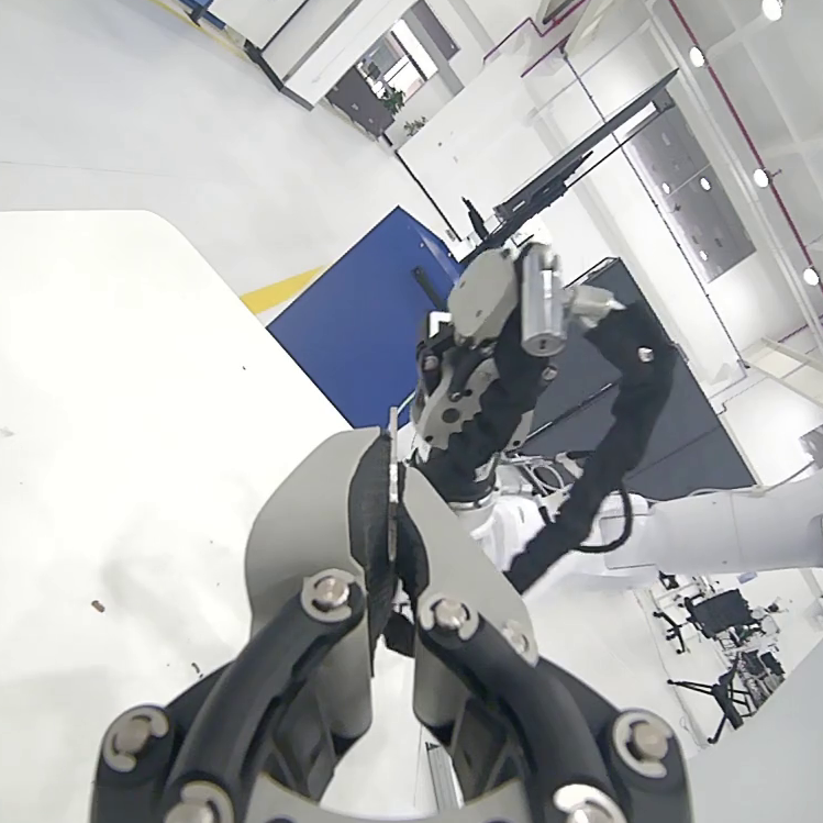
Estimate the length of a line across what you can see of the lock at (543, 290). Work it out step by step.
Actual span ~ 5.6 cm
Endpoints: (542, 244), (546, 357)
Apparent span = sqrt((546 - 542)**2 + (357 - 244)**2) = 113 px
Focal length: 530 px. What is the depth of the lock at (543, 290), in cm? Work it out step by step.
Depth = focal length * actual span / apparent span = 530 * 5.6 / 113 = 26.3 cm
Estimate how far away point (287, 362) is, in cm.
77.2
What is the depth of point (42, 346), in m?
0.417
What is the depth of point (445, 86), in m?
6.065
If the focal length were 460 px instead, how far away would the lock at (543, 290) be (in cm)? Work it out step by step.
Depth = focal length * actual span / apparent span = 460 * 5.6 / 113 = 22.8 cm
